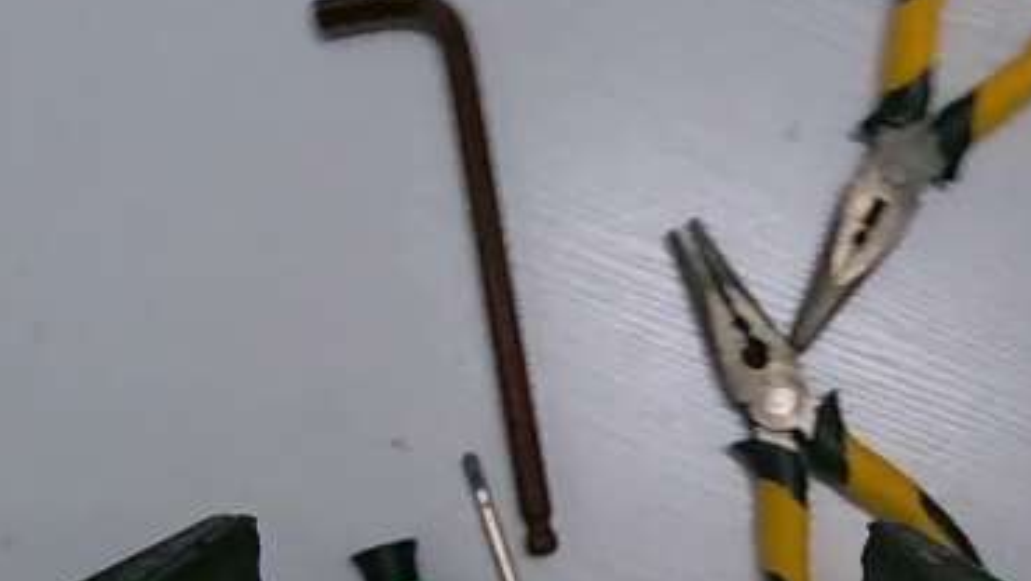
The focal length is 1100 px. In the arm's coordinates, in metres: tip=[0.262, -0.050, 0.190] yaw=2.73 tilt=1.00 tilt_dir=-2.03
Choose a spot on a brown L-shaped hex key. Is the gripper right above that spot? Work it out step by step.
Brown L-shaped hex key: pixel (386, 6)
Where the gripper would land: (540, 542)
Error right in the picture ~ -0.047 m
Error up in the picture ~ 0.162 m
Picture right, in the arm's axes = (cos(yaw), sin(yaw)) = (cos(2.73), sin(2.73)) = (-0.916, 0.400)
Picture up, in the arm's axes = (-sin(yaw), cos(yaw)) = (-0.400, -0.916)
Move = error right * picture right + error up * picture up = -0.047 * (-0.916, 0.400) + 0.162 * (-0.400, -0.916) = (-0.022, -0.167) m
Goal = tip + move = (0.262, -0.050) + (-0.022, -0.167) = (0.240, -0.217) m
Distance to move = sqrt((-0.022)**2 + (-0.167)**2) = 0.168 m
Lined up (within 0.02 m)? 0.168 >= 0.02, so no
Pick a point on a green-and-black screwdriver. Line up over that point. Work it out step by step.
Green-and-black screwdriver: pixel (386, 565)
Where the gripper would land: (540, 542)
Error right in the picture ~ -0.043 m
Error up in the picture ~ -0.006 m
Picture right, in the arm's axes = (cos(yaw), sin(yaw)) = (cos(2.73), sin(2.73)) = (-0.916, 0.400)
Picture up, in the arm's axes = (-sin(yaw), cos(yaw)) = (-0.400, -0.916)
Move = error right * picture right + error up * picture up = -0.043 * (-0.916, 0.400) + (-0.006) * (-0.400, -0.916) = (0.042, -0.012) m
Goal = tip + move = (0.262, -0.050) + (0.042, -0.012) = (0.304, -0.062) m
Distance to move = sqrt(0.042**2 + (-0.012)**2) = 0.044 m
Lined up already (within 0.02 m)? 0.044 >= 0.02, so no
